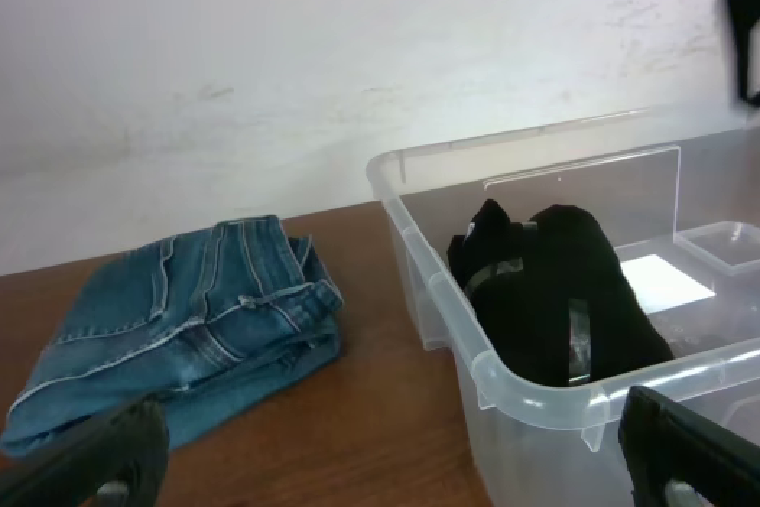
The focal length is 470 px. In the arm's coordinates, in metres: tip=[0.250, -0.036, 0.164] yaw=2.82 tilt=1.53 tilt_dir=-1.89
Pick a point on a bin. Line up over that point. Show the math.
Bin: at (513, 377)
Spot straight below the gripper: below the image
Gap right in the image ≈ 0.036 m
Gap up in the image ≈ 0.052 m
Image right, in the arm's axes = (cos(yaw), sin(yaw)) = (cos(2.82), sin(2.82)) = (-0.949, 0.316)
Image up, in the arm's axes = (-sin(yaw), cos(yaw)) = (-0.316, -0.949)
Move = gap right × image right + gap up × image up = 0.036 × (-0.949, 0.316) + 0.052 × (-0.316, -0.949) = (-0.051, -0.038) m
Target = tip + move = (0.250, -0.036) + (-0.051, -0.038) = (0.199, -0.074) m
Distance to move = √((-0.051)² + (-0.038)²) = 0.064 m
Lined up to begin with (within 0.02 m)? 0.064 ≥ 0.02, so no
